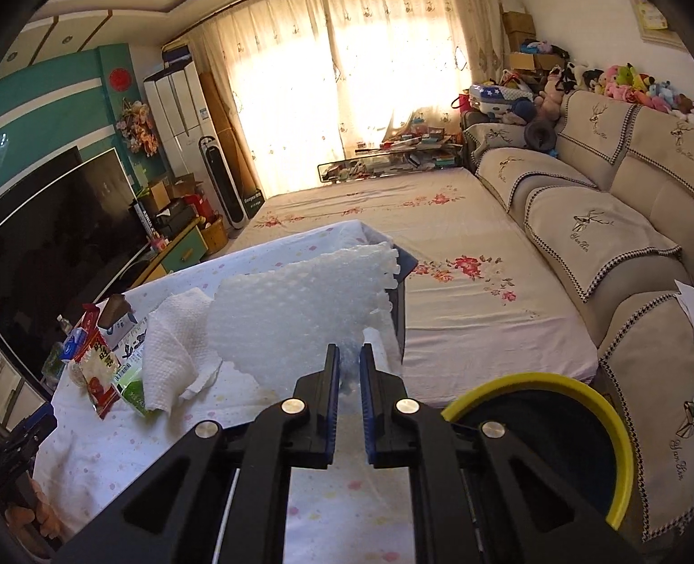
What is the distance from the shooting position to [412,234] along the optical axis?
1.398 metres

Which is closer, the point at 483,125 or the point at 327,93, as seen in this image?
the point at 483,125

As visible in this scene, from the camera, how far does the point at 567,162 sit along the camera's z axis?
123.9 cm

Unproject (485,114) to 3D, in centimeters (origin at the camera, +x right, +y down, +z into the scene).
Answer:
(104.8, -127.3, 162.6)

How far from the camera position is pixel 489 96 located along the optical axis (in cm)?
150.5

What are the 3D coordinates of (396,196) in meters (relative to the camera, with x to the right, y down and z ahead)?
(0.344, -0.597, 1.844)

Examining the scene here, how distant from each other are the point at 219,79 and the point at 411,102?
1949 millimetres

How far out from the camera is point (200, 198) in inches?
82.85

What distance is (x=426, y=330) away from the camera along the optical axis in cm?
89.8

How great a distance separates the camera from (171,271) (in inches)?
67.73

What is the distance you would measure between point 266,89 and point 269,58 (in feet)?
1.109

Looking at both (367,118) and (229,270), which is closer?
(229,270)

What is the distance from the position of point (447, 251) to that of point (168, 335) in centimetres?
119.0

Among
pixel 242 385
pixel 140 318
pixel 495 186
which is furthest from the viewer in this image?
pixel 495 186

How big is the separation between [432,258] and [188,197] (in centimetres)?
200.4

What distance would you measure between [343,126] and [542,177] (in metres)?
1.963

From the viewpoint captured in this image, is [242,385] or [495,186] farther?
[495,186]

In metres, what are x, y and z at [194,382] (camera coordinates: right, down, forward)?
(-0.162, 0.106, 0.248)

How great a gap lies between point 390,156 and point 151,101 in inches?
90.93

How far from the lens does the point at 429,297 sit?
1.015 meters

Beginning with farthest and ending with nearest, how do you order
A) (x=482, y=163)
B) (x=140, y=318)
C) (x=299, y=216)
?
(x=299, y=216)
(x=482, y=163)
(x=140, y=318)

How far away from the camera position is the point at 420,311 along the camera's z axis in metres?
0.977

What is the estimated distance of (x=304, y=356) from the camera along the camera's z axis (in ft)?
0.544
